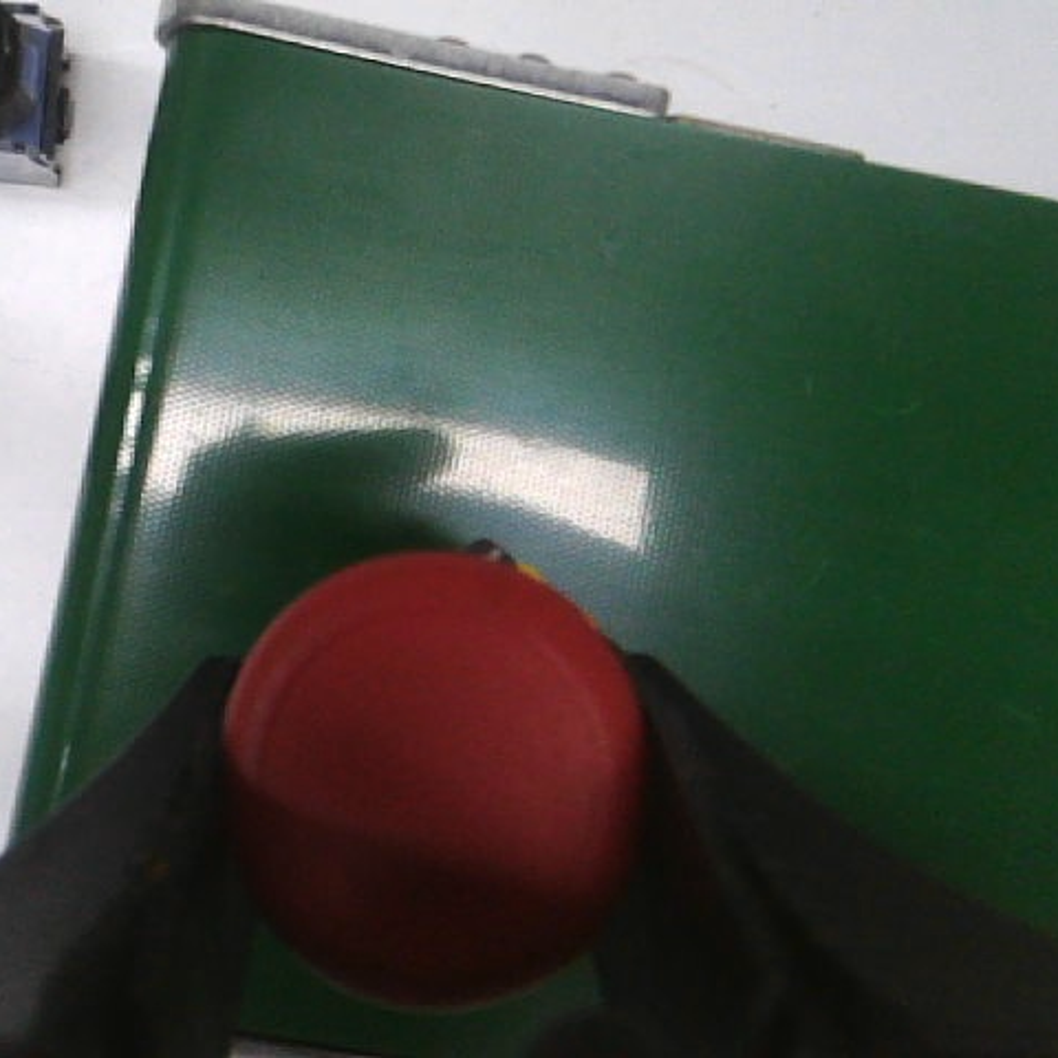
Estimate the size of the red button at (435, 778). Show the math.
Physical size: about 3.9 cm
Opposite edges: (435, 554), (435, 1003)
Size in pixels = 1003 - 554 = 449 px
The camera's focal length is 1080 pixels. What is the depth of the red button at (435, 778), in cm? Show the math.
Depth = focal length * physical size / size in pixels = 1080 * 3.9 / 449 = 9.4 cm
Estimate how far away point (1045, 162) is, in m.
0.246
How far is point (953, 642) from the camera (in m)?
0.172
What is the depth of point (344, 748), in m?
0.095
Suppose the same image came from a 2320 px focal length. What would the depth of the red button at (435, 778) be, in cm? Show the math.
Depth = focal length * physical size / size in pixels = 2320 * 3.9 / 449 = 20.2 cm
